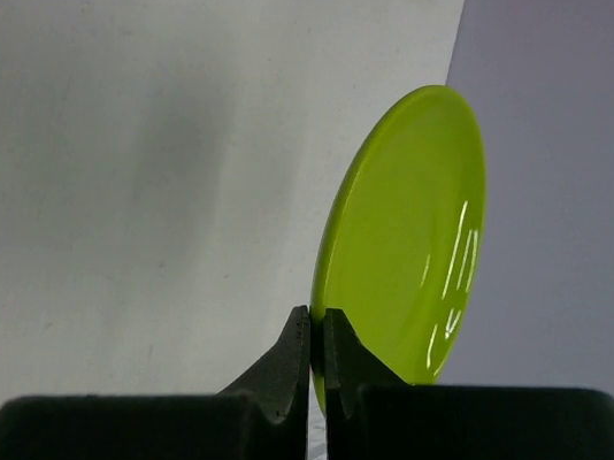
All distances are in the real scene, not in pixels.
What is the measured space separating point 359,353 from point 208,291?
0.262 metres

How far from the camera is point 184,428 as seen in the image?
0.106 ft

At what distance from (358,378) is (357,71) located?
420 mm

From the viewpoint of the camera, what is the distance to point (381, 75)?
0.501 m

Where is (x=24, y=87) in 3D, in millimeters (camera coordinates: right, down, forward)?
(-134, -67, 219)

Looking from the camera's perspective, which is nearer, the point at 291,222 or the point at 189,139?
the point at 189,139

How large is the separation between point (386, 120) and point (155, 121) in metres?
0.173

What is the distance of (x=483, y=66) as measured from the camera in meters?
0.636

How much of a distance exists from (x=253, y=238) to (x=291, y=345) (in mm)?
275

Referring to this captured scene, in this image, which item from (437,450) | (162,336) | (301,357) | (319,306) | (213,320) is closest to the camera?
(437,450)

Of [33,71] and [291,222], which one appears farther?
[291,222]

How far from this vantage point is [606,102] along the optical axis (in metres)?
0.549

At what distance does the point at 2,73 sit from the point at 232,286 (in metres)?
0.211

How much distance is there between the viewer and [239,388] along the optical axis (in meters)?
0.083

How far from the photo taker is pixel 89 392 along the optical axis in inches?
10.88

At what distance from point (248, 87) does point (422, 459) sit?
1.103 ft

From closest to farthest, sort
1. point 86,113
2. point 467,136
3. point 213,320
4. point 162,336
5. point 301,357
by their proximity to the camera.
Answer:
point 301,357 → point 467,136 → point 86,113 → point 162,336 → point 213,320

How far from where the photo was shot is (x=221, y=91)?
0.320 metres

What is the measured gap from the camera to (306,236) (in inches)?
17.38

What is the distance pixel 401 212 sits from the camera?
193 millimetres

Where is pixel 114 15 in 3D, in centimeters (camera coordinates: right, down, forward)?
(-10.3, -11.5, 24.8)

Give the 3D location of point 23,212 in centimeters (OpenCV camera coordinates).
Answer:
(-14.1, -0.9, 22.8)

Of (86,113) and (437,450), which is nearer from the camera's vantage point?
(437,450)
